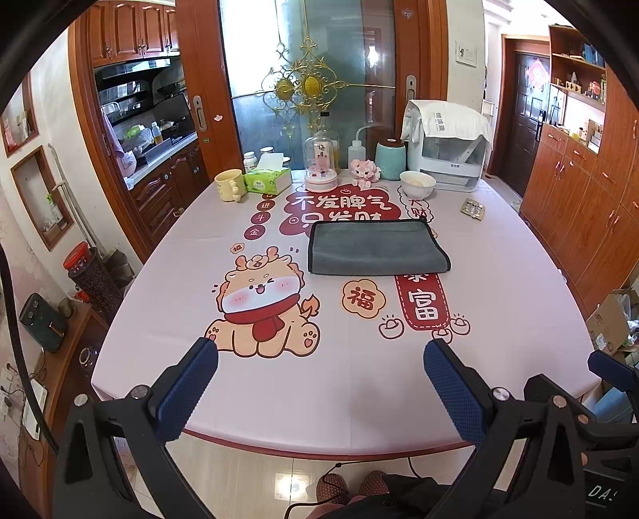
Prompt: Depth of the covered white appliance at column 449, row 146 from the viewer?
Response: 0.625 metres

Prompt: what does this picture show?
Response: a round table in a home with a pink cartoon-print tablecloth, a dark grey cloth lying on it and various household items along the far side, seen between two black grippers.

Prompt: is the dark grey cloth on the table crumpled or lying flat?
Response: lying flat

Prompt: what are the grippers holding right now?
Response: nothing, they're empty

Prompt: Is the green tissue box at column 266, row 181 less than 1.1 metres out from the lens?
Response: yes

